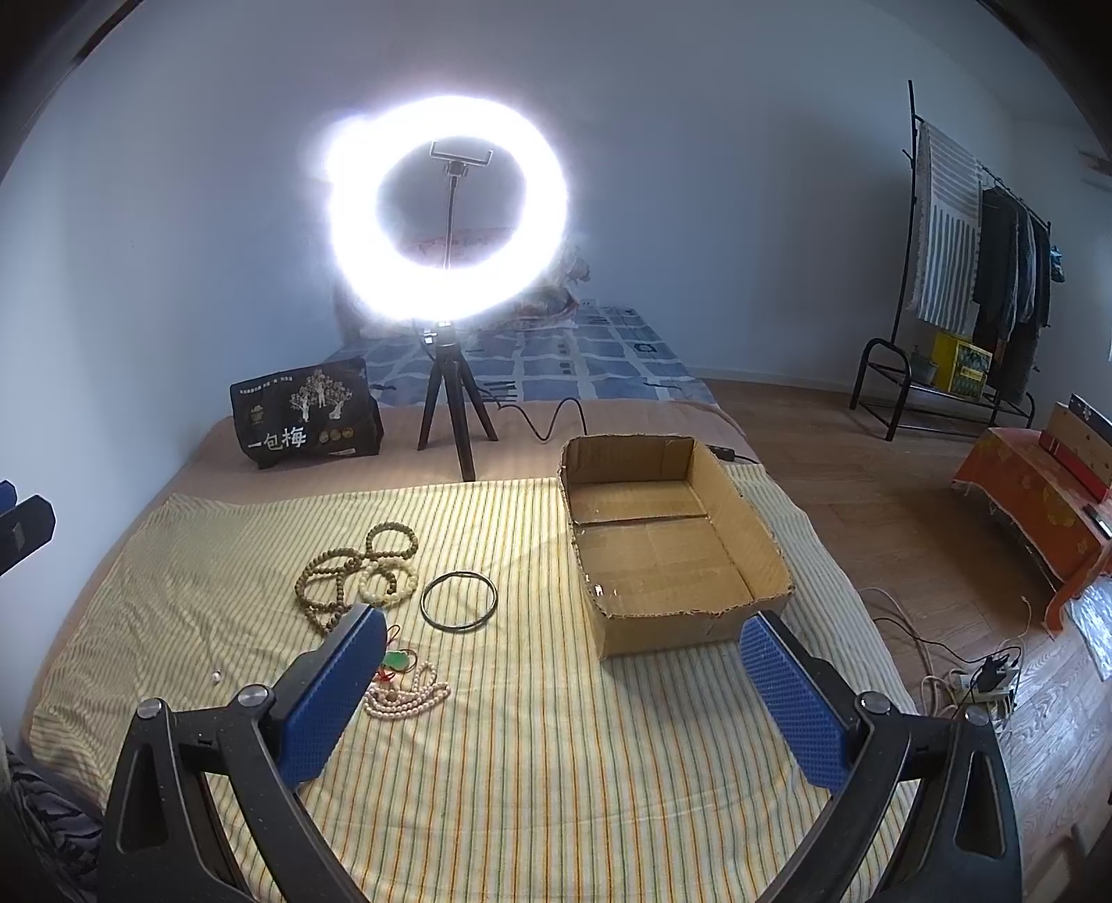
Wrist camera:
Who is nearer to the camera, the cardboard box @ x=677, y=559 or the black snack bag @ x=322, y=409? the cardboard box
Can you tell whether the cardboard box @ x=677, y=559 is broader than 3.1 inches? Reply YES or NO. YES
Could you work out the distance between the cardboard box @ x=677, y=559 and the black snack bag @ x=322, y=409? 20 inches
